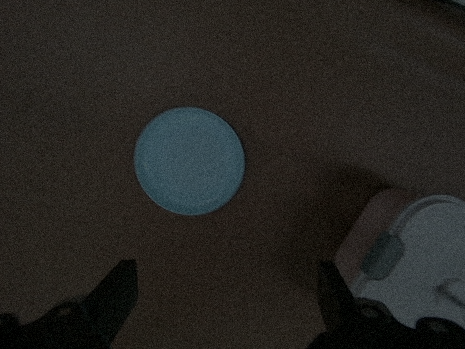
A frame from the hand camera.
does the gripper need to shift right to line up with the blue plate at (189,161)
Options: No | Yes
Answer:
No
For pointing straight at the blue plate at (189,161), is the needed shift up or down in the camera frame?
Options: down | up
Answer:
up
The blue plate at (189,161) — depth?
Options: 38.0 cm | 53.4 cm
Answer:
53.4 cm
